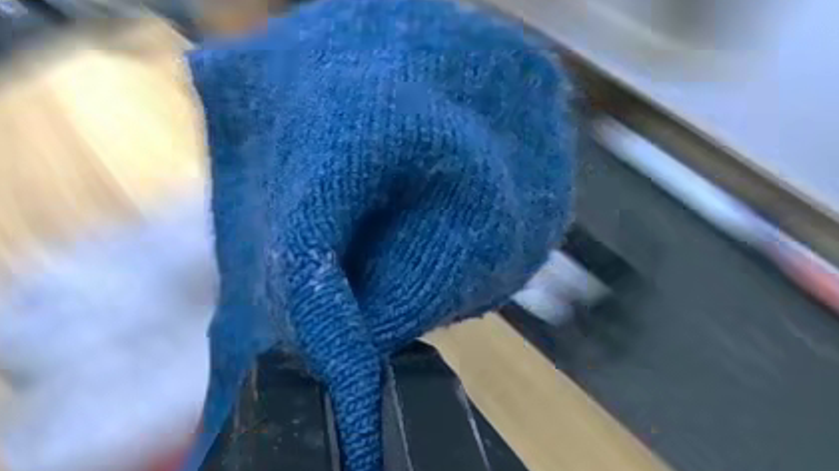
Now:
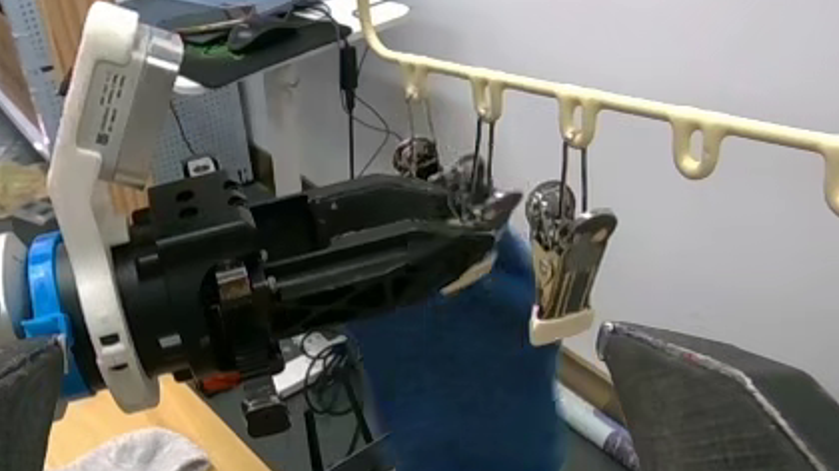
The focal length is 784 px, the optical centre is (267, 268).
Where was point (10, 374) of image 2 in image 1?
on the gripper
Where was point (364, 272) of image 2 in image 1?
moved
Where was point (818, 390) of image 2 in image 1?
on the gripper
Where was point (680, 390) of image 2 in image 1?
on the gripper
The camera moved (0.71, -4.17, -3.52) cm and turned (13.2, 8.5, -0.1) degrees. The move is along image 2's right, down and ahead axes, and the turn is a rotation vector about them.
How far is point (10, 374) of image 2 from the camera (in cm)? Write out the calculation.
In image 1: it moves with the camera, so can't triangulate
Estimated depth: about 8.8 cm
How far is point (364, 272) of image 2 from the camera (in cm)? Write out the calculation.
In image 1: it moved, so can't triangulate
Estimated depth: about 23.3 cm
